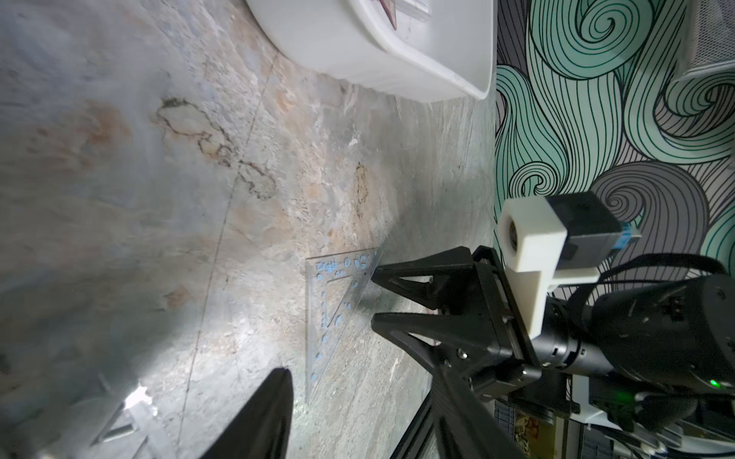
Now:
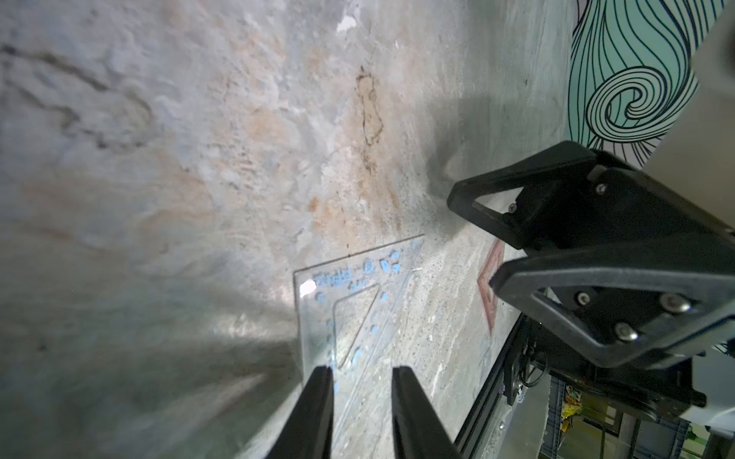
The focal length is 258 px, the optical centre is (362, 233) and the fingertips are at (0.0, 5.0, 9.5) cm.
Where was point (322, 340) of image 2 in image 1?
[319, 304]
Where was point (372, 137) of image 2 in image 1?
[361, 198]
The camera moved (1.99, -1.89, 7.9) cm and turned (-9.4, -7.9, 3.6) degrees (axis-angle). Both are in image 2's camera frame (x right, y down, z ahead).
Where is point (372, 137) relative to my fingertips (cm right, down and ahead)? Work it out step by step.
Match in image 1: (361, 198)
Lens distortion: small
Without the rotation = (361, 198) rotated by (9.4, 7.9, -3.6) degrees = (394, 152)
Disparity in x = 394 - 372 = 22 px
Pixels from centre = 394 - 362 = 32 px
Depth = (focal length × move right - pixels from centre × move ahead) / disparity = (258 × 1.99 - 32 × 7.9) / 22 = (513.42 - 252.8) / 22 = 260.62 / 22 = 11.8 cm
Right of the camera ≈ 0.5 cm
Down from the camera ≈ -4.2 cm
From the fingertips = (right, down, depth) - fingertips = (0.5, -4.2, 11.8) - (0.0, 5.0, 9.5) = (0.5, -9.2, 2.3) cm
If I closed now, would that point be between the fingertips? no
